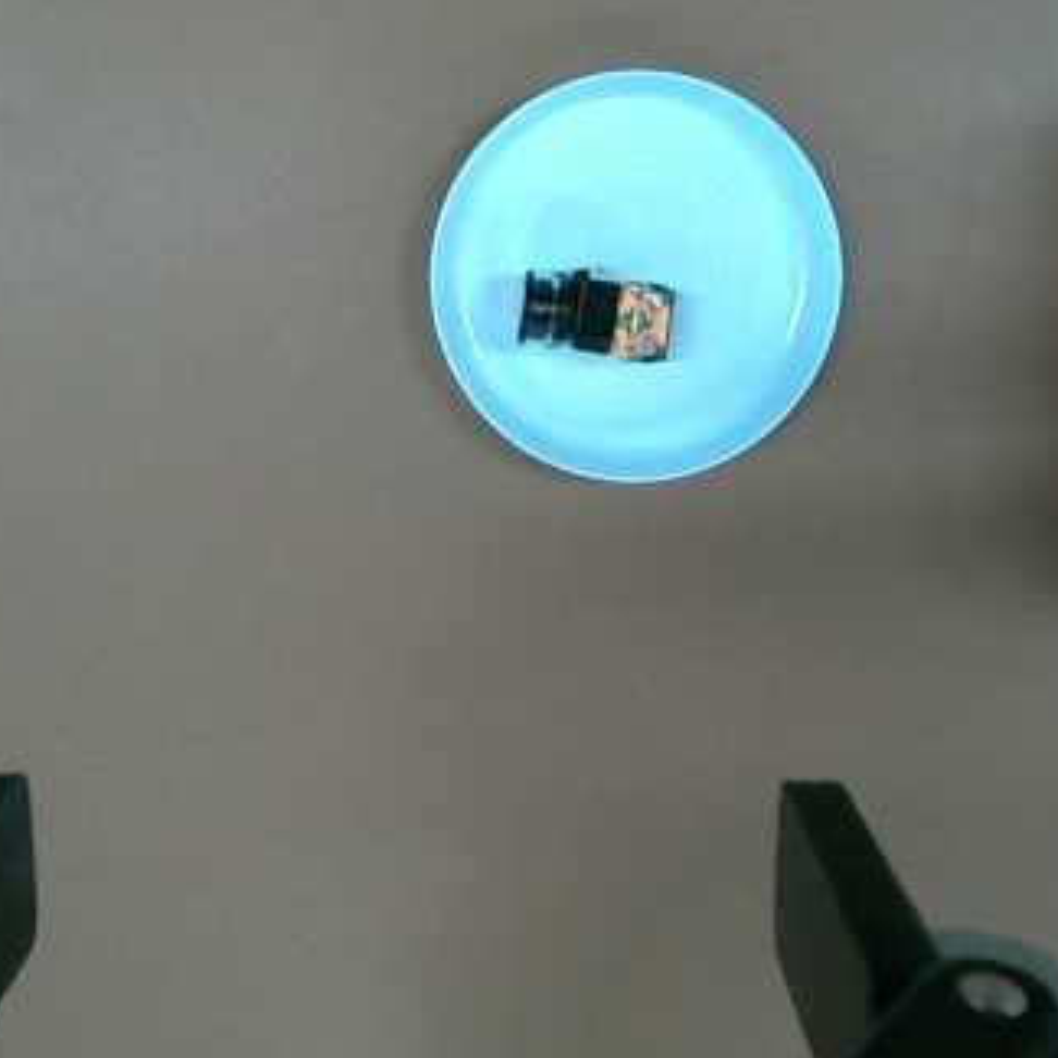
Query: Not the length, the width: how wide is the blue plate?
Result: 7.3 inches
